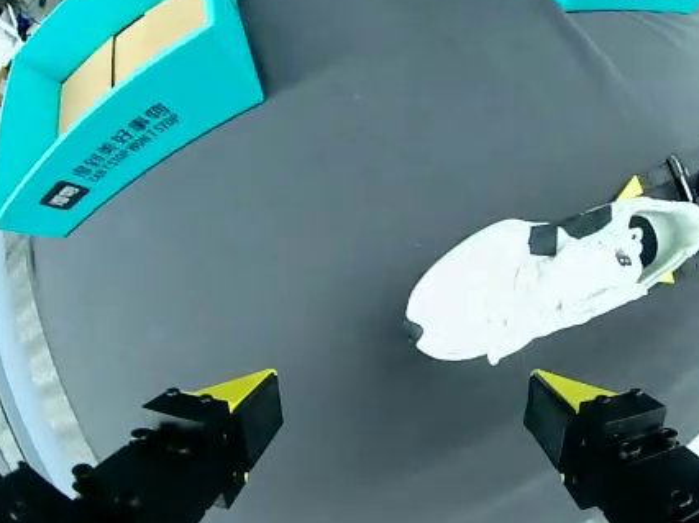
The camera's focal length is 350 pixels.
measured depth of the shoe at [540, 281]: 23.5cm
lens-to-spot at [561, 413] distance: 7.4cm
depth to the spot at [532, 115]: 30.9cm
camera proximity the spot at [174, 218] vs the spot at [499, 420]: The spot at [499, 420]
Euclidean the shoe at [540, 281]–the spot at [622, 74]: 33.0cm
viewer distance to the spot at [622, 74]: 29.2cm
the spot at [289, 250] depth value: 33.8cm
